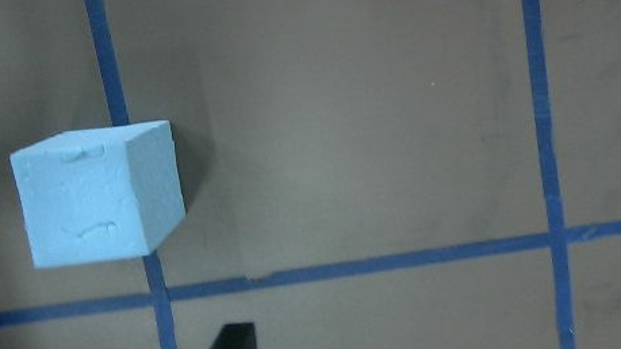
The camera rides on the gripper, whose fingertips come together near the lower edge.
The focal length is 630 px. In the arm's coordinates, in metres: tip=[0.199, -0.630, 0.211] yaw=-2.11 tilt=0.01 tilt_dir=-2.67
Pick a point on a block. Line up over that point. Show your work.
Block: pixel (99, 188)
Going straight down, the gripper lands at: (417, 166)
Offset right in the image ≈ -0.155 m
Offset up in the image ≈ 0.006 m (as if seen from straight overhead; perspective puts the point's pixel below the landing spot)
Image right, in the arm's axes = (cos(yaw), sin(yaw)) = (cos(-2.11), sin(-2.11)) = (-0.513, -0.858)
Image up, in the arm's axes = (-sin(yaw), cos(yaw)) = (0.858, -0.513)
Move = offset right × image right + offset up × image up = -0.155 × (-0.513, -0.858) + 0.006 × (0.858, -0.513) = (0.085, 0.130) m
Target = tip + move = (0.199, -0.630) + (0.085, 0.130) = (0.284, -0.500) m
Distance to move = √(0.085² + 0.130²) = 0.155 m
Already lined up (within 0.02 m)? 0.155 ≥ 0.02, so no
